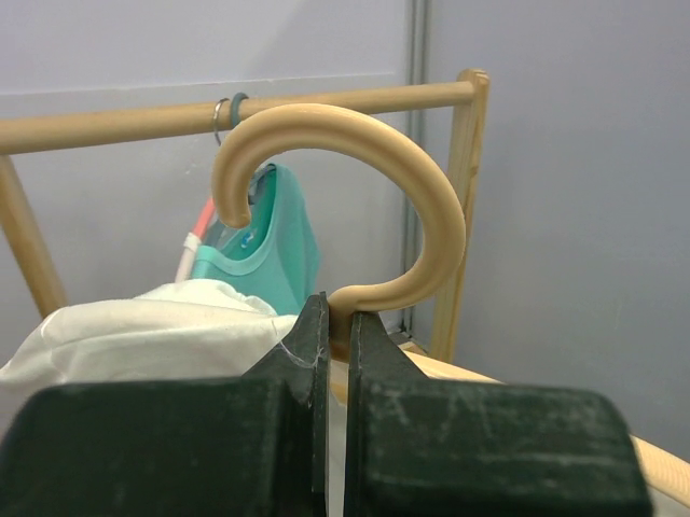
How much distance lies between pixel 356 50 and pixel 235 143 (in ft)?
2.37

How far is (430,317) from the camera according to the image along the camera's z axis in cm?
100.3

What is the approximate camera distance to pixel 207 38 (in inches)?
23.24

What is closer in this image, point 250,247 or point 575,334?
point 250,247

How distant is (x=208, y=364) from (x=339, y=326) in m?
0.07

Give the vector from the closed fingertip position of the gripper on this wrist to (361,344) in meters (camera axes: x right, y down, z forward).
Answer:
(0.006, 0.003, -0.048)

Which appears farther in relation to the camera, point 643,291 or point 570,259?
point 570,259

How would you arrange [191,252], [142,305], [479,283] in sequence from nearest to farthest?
[142,305]
[191,252]
[479,283]

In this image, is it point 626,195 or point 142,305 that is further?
point 626,195

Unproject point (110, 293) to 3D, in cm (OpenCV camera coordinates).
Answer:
(-35.1, 5.0, 62.7)

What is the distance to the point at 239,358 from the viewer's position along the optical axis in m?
0.16

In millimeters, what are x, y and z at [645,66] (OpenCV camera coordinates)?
(379, -245, 528)

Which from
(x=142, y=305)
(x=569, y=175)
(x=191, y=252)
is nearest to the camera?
(x=142, y=305)

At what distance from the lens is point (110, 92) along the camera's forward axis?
545 mm

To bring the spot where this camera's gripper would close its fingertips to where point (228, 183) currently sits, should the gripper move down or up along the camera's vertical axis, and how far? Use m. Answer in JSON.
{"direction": "up", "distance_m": 0.036}

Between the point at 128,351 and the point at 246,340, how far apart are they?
0.180ft

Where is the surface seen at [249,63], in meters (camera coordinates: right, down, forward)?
(-0.145, -0.299, 0.636)

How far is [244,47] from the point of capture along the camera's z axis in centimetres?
62.4

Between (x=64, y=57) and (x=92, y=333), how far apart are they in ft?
1.59

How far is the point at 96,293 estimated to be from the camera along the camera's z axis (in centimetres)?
61.6

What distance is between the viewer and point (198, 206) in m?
0.66

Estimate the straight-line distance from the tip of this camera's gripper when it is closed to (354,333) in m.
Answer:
0.04

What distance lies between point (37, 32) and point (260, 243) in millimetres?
363

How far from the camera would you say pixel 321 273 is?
2.817 feet

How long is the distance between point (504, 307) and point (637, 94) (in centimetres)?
41.5

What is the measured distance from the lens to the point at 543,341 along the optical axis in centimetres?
75.9

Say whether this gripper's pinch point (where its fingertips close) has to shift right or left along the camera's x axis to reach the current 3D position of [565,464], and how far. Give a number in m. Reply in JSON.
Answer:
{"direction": "right", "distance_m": 0.018}
